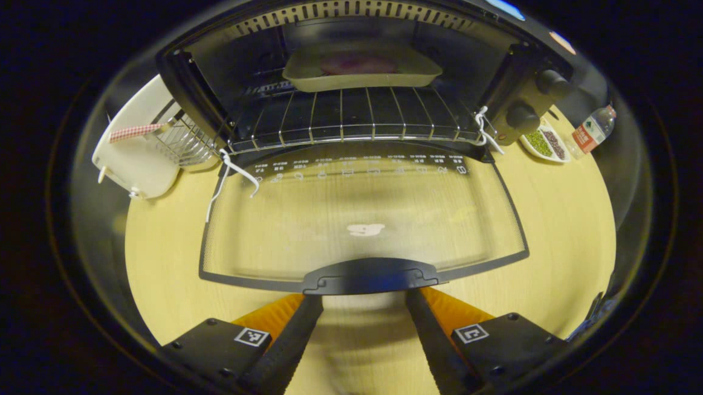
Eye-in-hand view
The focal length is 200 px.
distance camera point (x=242, y=120)
I need it in cm. Round it. Number only.
17

distance camera point (x=411, y=198)
I need it in cm. Round it. Number only.
18

distance camera point (x=476, y=88)
I need it in cm. Round it. Number only.
13

